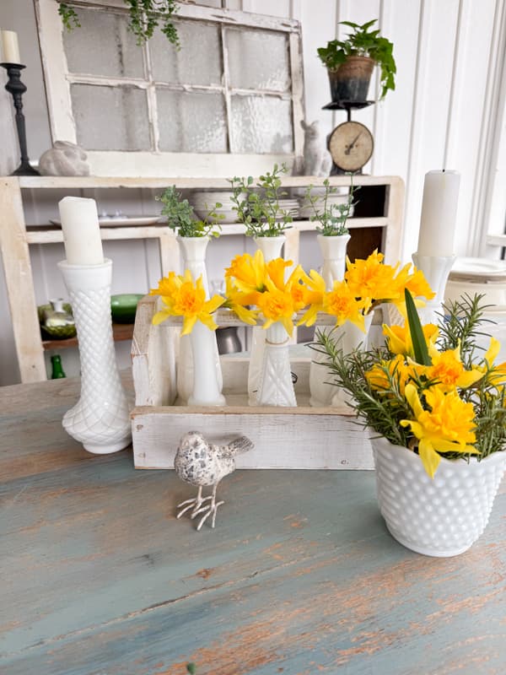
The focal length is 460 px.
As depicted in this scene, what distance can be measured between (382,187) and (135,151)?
1065mm

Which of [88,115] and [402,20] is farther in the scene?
[402,20]

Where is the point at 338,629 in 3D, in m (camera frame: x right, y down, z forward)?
(0.08, 0.27, 0.43)

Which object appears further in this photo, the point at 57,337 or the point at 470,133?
the point at 470,133

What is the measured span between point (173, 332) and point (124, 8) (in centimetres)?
148

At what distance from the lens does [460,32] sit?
2.40m

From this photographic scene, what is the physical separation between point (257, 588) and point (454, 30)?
9.38ft

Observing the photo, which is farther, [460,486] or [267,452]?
[267,452]

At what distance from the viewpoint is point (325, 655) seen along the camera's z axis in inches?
16.1

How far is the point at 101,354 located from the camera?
0.71 metres

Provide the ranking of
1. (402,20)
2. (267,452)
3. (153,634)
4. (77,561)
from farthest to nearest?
(402,20), (267,452), (77,561), (153,634)

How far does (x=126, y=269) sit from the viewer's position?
6.73 ft

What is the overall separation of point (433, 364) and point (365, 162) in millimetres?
1683

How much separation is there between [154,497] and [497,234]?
2809 millimetres

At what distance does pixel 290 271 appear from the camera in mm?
1894

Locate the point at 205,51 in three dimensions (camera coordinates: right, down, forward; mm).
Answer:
(-189, -1135, 1825)

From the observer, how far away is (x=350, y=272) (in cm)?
61

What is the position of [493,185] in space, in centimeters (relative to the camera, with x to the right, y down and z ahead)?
(141, -89, 269)

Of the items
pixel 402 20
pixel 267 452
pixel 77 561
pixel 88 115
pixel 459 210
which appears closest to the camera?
pixel 77 561

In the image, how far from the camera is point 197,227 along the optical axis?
716mm

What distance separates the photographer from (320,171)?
6.46ft

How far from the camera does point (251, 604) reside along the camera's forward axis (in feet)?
1.51

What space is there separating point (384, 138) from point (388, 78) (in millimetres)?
442
